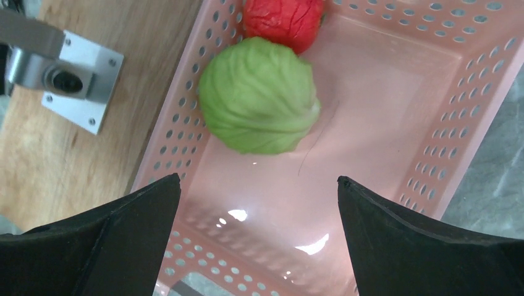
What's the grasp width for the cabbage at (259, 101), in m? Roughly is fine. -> 0.09 m
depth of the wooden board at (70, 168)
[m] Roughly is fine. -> 0.33 m
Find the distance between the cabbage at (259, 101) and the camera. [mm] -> 185 mm
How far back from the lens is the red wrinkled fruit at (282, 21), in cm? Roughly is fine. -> 21 cm
